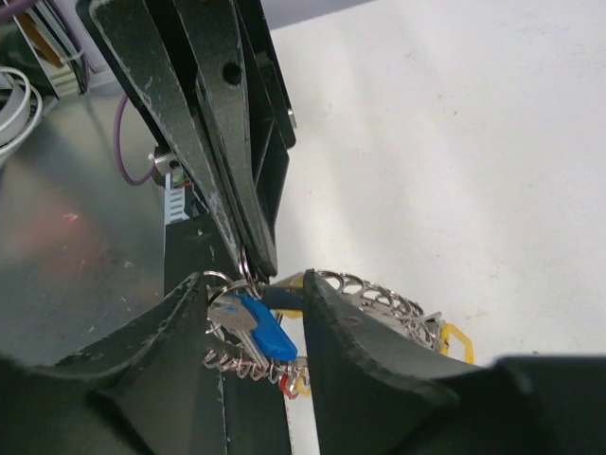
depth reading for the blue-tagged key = 0.165 metres
